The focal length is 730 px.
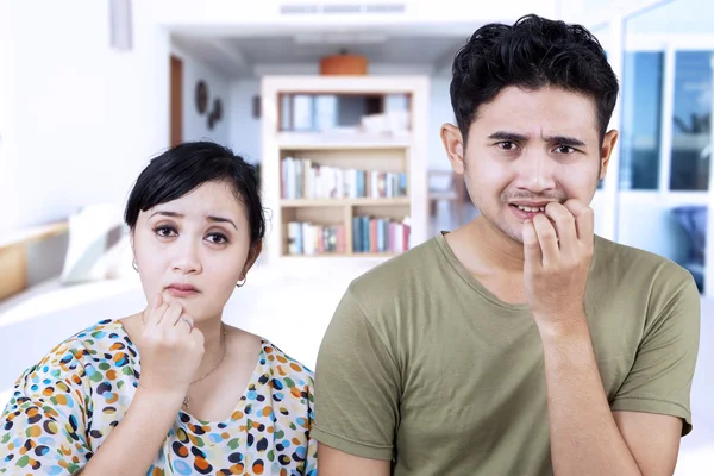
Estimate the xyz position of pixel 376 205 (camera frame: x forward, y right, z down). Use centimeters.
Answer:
(673, 18, -30)

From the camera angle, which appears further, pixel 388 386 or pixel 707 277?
pixel 707 277

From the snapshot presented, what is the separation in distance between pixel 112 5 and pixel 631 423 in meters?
7.43

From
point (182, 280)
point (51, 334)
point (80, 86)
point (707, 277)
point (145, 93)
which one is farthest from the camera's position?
point (145, 93)

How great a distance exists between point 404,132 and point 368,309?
18.3ft

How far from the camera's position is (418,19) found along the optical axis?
330 inches

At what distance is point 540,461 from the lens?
1129 millimetres

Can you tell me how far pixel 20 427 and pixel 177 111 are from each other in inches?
422

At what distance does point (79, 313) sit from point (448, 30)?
6268mm

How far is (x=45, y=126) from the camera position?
5.99 metres

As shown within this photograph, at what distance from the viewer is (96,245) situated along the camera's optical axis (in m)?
5.70

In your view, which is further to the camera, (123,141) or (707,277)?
(123,141)

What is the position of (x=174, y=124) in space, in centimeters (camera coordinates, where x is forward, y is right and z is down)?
(1102, -275, -171)

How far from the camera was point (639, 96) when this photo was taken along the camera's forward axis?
20.3 ft

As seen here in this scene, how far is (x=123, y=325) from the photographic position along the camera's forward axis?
1.12 meters

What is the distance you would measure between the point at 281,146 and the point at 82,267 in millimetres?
1969

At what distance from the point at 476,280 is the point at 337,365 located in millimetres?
263

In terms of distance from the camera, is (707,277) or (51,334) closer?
(51,334)

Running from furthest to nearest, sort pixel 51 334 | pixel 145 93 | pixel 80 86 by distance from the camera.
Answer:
pixel 145 93
pixel 80 86
pixel 51 334

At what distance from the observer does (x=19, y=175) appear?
18.1ft

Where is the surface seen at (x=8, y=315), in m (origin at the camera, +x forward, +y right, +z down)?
(4.28, -2.04, 0.46)

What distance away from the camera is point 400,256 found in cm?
123

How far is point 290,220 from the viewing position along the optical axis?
264 inches
